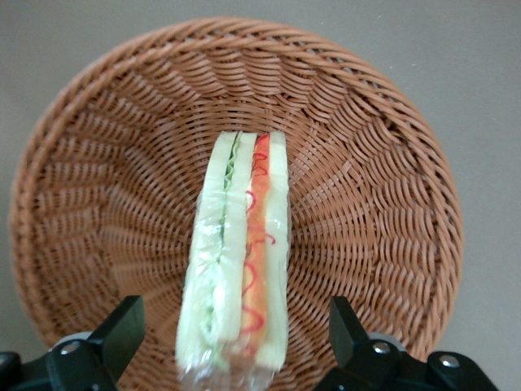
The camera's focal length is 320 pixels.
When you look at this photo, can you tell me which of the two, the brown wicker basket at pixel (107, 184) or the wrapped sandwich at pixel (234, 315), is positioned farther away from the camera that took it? the brown wicker basket
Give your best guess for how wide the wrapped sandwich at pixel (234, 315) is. around 2.0 inches
